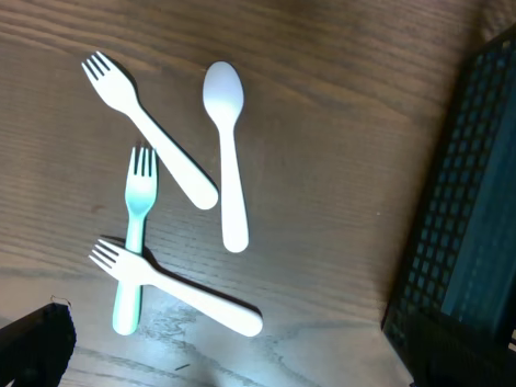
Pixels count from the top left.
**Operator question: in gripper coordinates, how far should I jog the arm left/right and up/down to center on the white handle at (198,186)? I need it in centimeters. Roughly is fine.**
Move 3 centimeters left and 5 centimeters down.

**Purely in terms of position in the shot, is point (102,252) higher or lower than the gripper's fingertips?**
In the shot, point (102,252) appears higher than the gripper's fingertips.

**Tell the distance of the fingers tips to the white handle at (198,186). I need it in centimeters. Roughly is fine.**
Close to 21 centimeters.

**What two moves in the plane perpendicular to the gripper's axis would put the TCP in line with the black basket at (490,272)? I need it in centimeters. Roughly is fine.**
Move 23 centimeters right and 13 centimeters down.

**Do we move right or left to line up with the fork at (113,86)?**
The answer is left.

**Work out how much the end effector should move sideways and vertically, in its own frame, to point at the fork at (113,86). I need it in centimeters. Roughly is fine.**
Move 10 centimeters left and 3 centimeters up.

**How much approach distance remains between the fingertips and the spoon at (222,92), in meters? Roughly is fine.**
Approximately 0.23 meters.

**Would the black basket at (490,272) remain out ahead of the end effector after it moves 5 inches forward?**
Yes

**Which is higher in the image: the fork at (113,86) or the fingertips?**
In the image, the fork at (113,86) appears higher than the fingertips.

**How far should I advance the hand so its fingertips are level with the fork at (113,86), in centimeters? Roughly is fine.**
It's 23 centimeters.

